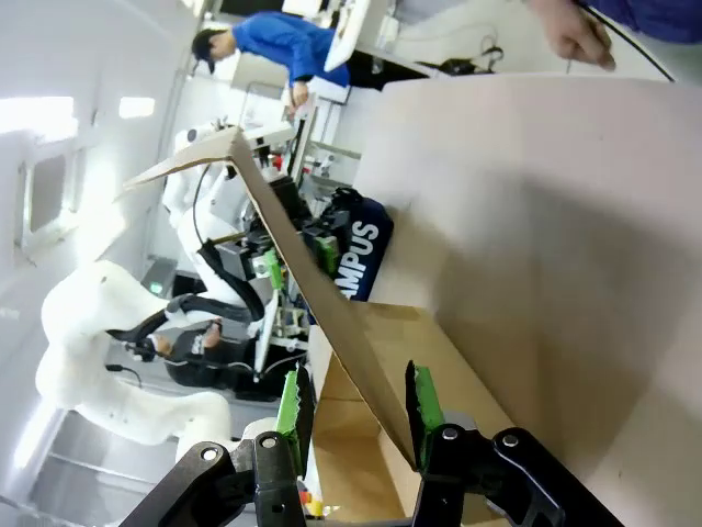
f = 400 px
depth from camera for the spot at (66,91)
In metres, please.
Somewhere near 2.075 metres.

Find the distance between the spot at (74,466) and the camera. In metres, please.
Depth: 2.360 metres.

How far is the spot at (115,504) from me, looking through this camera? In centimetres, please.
Its depth is about 230.6 centimetres.

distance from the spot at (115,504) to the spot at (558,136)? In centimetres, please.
339.9 centimetres

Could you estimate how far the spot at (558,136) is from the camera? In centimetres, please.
Looks like 26.3 centimetres.

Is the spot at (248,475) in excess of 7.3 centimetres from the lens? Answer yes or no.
yes

